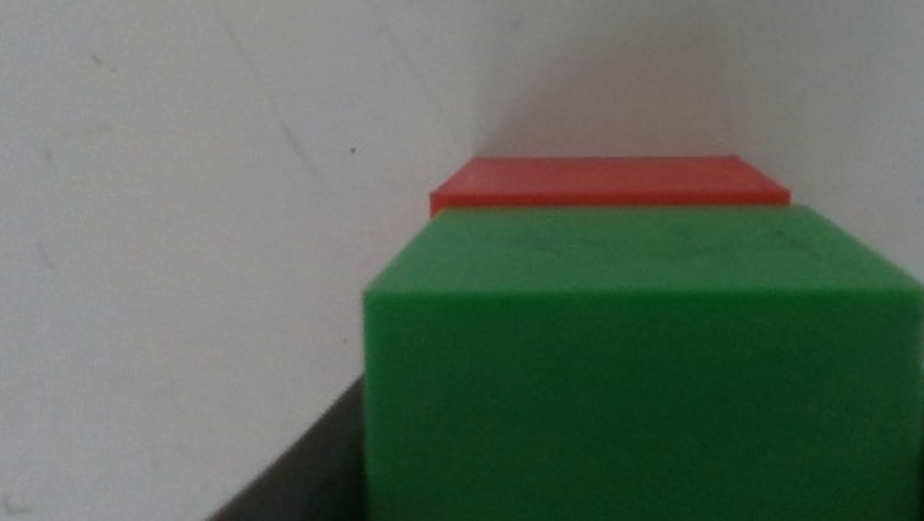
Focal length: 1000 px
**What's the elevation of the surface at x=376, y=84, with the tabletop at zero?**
0 millimetres

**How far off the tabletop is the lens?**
182 millimetres

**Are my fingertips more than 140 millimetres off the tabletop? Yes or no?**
No

